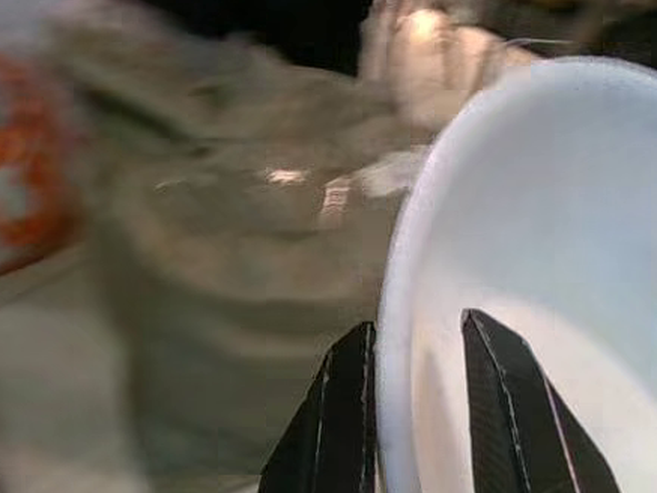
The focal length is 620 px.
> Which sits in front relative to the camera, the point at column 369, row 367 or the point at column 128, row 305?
The point at column 369, row 367.
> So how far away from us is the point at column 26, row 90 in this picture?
38.6 in.
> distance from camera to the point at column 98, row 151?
34.4 in.
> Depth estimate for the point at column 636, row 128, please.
5.3 in.
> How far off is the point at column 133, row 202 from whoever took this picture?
31.9 in.
